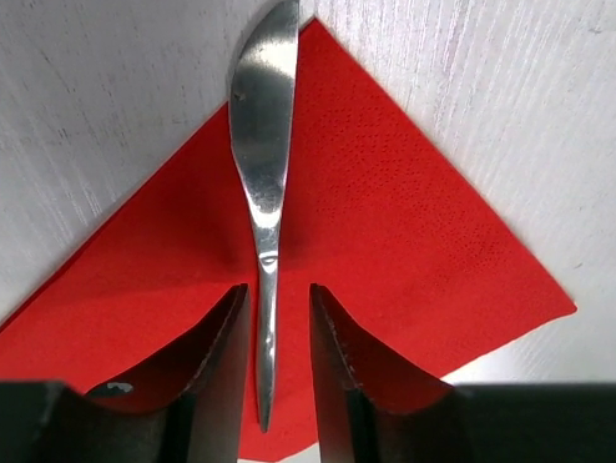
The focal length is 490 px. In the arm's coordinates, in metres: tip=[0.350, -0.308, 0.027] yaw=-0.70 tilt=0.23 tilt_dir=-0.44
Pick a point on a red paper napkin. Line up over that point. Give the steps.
Red paper napkin: pixel (387, 227)
Where the gripper would land: (272, 269)
Gap right in the picture: about 0.039 m
Gap up in the picture: about 0.007 m
Picture right, in the arm's axes = (cos(yaw), sin(yaw)) = (cos(-0.70), sin(-0.70)) = (0.765, -0.644)
Picture up, in the arm's axes = (-sin(yaw), cos(yaw)) = (0.644, 0.765)
Move = gap right * picture right + gap up * picture up = 0.039 * (0.765, -0.644) + 0.007 * (0.644, 0.765) = (0.034, -0.020) m
New position = tip + move = (0.350, -0.308) + (0.034, -0.020) = (0.384, -0.328) m
Distance to move = sqrt(0.034^2 + (-0.020)^2) = 0.039 m
Lined up to begin with (within 0.02 m)? 0.039 >= 0.02, so no
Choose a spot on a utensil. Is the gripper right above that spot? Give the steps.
Utensil: pixel (262, 81)
Where the gripper would land: (272, 269)
Gap right in the picture: about -0.001 m
Gap up in the picture: about 0.065 m
Picture right, in the arm's axes = (cos(yaw), sin(yaw)) = (cos(-0.70), sin(-0.70)) = (0.765, -0.644)
Picture up, in the arm's axes = (-sin(yaw), cos(yaw)) = (0.644, 0.765)
Move = gap right * picture right + gap up * picture up = -0.001 * (0.765, -0.644) + 0.065 * (0.644, 0.765) = (0.041, 0.050) m
New position = tip + move = (0.350, -0.308) + (0.041, 0.050) = (0.391, -0.258) m
Distance to move = sqrt(0.041^2 + 0.050^2) = 0.065 m
Lined up (within 0.02 m)? 0.065 >= 0.02, so no
